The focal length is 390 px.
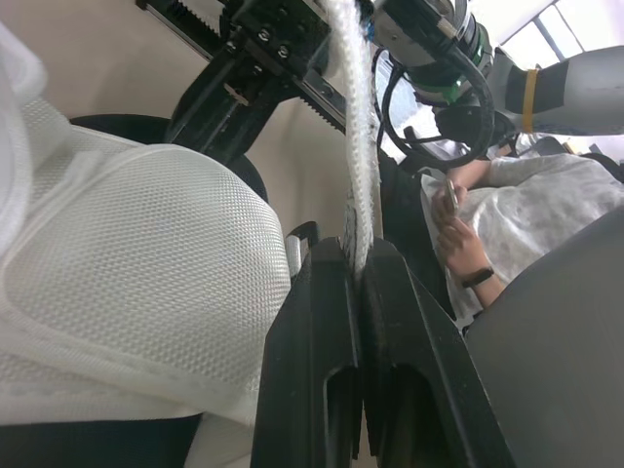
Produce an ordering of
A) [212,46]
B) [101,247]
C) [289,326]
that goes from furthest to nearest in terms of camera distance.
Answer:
[212,46] → [101,247] → [289,326]

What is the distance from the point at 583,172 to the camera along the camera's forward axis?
36.71 inches

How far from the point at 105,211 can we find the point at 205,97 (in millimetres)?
76

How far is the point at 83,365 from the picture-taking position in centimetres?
7.6

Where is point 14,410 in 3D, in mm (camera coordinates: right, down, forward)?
(-60, 36, 75)

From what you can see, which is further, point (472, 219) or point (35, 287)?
point (472, 219)

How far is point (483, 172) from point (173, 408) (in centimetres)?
109.7

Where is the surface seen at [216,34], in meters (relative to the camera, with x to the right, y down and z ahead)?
(-0.046, -0.092, 0.177)

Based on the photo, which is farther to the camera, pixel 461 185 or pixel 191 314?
pixel 461 185

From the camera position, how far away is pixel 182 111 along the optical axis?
15.3 centimetres

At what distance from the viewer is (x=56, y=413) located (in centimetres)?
7.8

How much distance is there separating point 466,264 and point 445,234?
79 millimetres

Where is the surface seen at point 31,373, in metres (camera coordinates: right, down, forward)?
(-0.056, 0.028, 0.075)

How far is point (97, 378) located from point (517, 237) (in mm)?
934

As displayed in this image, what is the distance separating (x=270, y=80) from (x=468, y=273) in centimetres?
73.8

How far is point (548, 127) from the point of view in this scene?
0.31m

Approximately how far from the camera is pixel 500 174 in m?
1.02

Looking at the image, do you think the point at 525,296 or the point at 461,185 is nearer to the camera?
the point at 525,296

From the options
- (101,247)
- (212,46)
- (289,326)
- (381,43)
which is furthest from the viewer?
(381,43)

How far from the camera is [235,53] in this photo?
0.533ft

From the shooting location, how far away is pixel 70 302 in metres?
0.08

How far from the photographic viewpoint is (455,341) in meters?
0.06

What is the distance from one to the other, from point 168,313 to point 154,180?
1.83 inches
